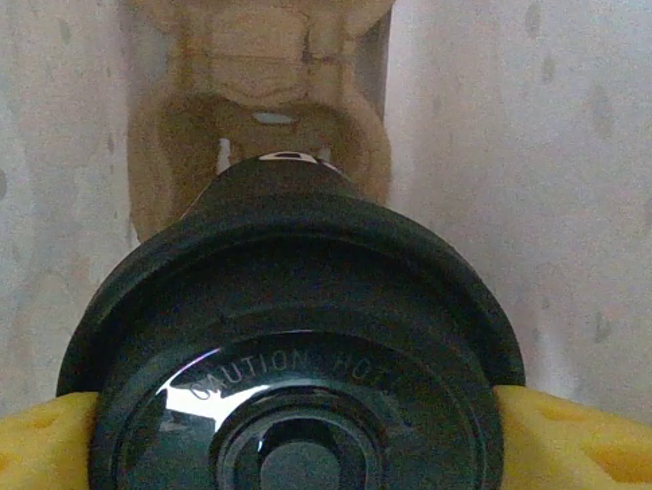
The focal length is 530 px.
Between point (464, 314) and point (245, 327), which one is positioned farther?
point (464, 314)

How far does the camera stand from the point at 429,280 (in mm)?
92

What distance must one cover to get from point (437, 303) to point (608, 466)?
32 mm

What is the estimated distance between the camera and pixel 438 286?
9.2cm

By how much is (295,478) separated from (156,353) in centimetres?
2.8

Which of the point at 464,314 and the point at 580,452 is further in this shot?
the point at 464,314

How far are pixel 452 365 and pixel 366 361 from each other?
0.52 inches

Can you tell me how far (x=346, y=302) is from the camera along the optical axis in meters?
0.075

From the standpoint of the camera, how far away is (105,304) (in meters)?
0.084

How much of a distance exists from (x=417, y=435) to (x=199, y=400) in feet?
0.109

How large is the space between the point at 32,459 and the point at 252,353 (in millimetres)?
32

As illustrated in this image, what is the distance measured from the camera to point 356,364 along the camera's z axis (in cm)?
7.7

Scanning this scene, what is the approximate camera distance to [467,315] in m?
0.094

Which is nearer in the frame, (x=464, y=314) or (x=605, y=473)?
(x=605, y=473)

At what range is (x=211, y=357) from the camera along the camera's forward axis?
0.242 feet

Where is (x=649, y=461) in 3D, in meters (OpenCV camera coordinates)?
(0.043, 0.029, 0.075)

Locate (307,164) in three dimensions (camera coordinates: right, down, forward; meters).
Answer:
(-0.005, -0.020, 0.133)

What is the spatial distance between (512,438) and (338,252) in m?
0.040

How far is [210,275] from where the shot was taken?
82 millimetres

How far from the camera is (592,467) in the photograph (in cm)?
6.8

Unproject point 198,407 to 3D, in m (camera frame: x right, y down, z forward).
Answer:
(-0.019, 0.023, 0.076)
